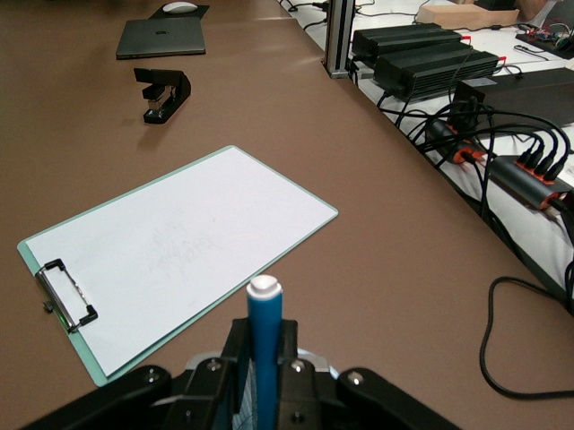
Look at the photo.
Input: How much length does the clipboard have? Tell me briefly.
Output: Roughly 12.0 in.
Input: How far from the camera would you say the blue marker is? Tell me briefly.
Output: 5.8 in or so.
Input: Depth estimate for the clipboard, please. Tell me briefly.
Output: The camera is 14.5 in from the clipboard.
